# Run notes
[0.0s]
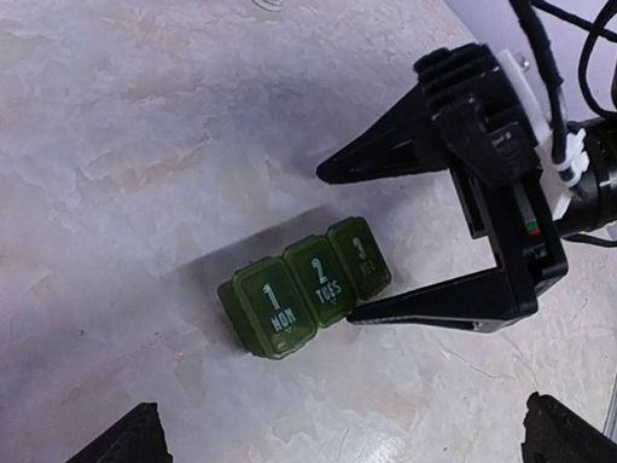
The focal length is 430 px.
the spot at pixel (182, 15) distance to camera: 269 millimetres
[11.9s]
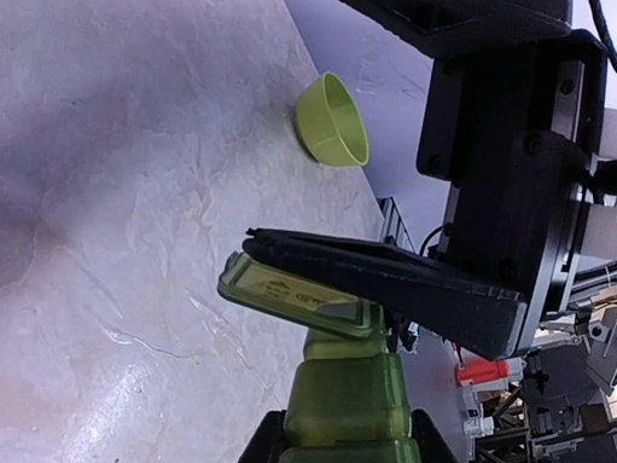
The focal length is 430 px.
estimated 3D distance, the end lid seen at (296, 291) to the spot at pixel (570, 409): 4135 millimetres
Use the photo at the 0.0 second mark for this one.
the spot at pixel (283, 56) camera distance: 307 millimetres
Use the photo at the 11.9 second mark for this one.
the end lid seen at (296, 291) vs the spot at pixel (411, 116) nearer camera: The end lid seen at (296, 291)
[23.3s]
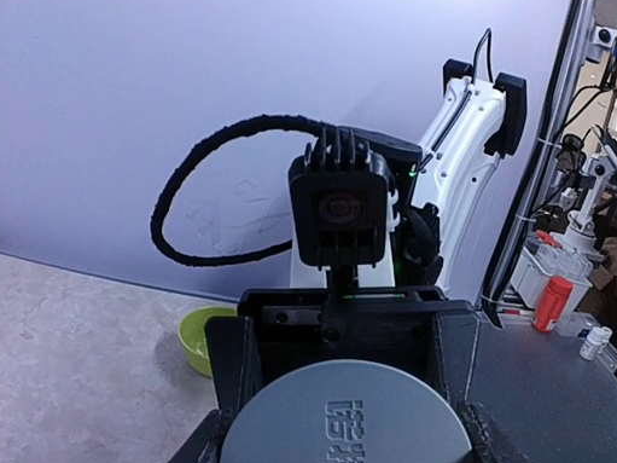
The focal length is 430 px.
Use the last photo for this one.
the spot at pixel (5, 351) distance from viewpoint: 442 millimetres
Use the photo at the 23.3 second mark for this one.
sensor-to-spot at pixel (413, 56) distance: 614 millimetres
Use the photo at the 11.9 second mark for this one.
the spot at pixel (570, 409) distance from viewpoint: 3119 millimetres
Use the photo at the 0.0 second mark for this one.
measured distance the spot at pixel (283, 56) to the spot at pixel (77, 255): 216 millimetres
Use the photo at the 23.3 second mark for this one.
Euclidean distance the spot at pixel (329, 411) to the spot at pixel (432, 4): 662 millimetres
